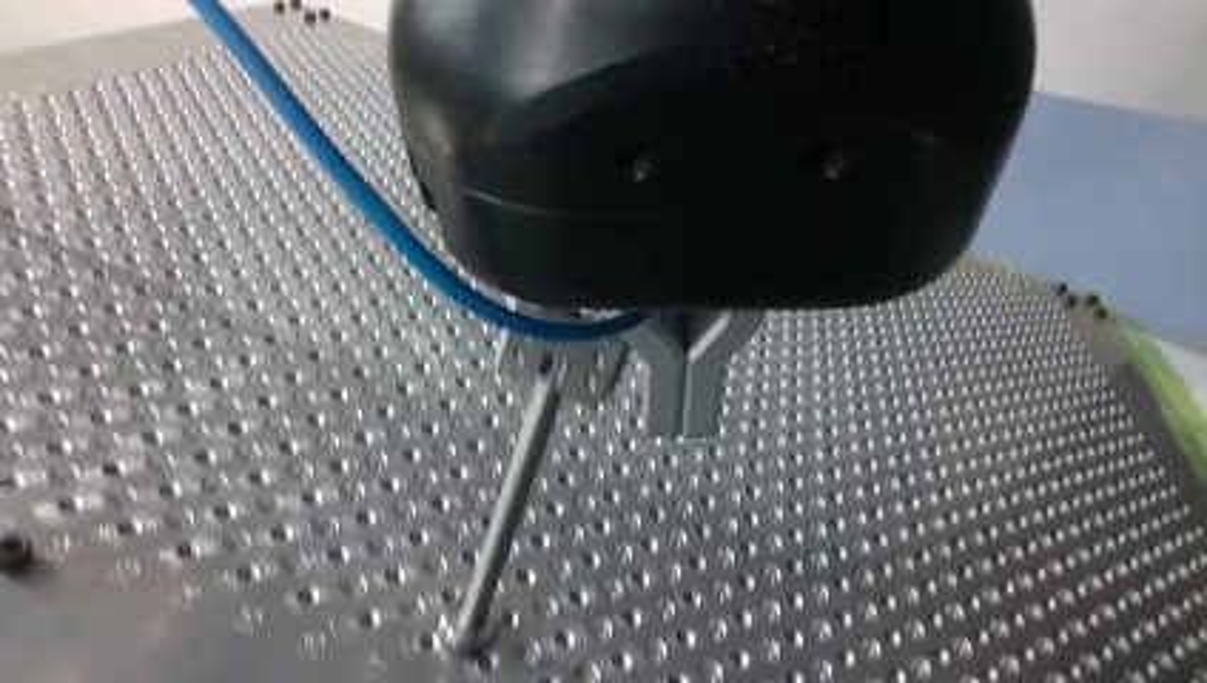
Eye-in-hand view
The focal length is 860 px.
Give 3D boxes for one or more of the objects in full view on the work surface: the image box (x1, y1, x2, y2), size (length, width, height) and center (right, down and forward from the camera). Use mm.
1. grey metal rod: [450, 356, 566, 655]; [9, 6, 103]; [-29, 54, 247] mm

